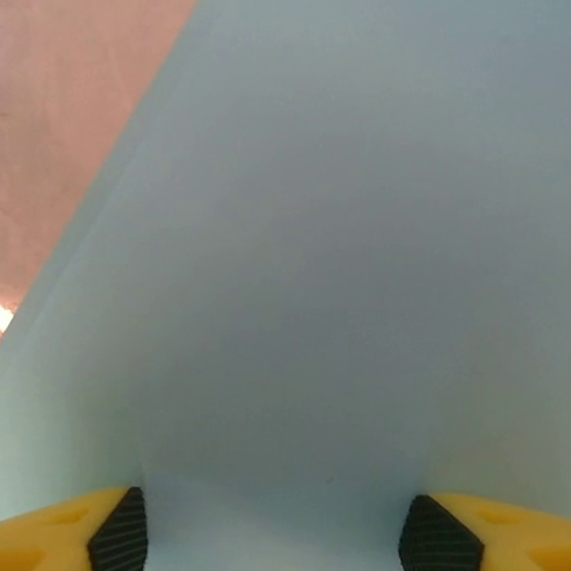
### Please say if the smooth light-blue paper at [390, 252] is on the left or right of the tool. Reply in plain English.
Relative to the end effector, the smooth light-blue paper at [390, 252] falls on the right.

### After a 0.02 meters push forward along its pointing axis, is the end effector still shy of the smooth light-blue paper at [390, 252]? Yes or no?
No.

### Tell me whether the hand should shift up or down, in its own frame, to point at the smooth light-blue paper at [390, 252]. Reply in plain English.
In the gripper's own frame, pointing straight at the smooth light-blue paper at [390, 252] requires the gripper to move up.

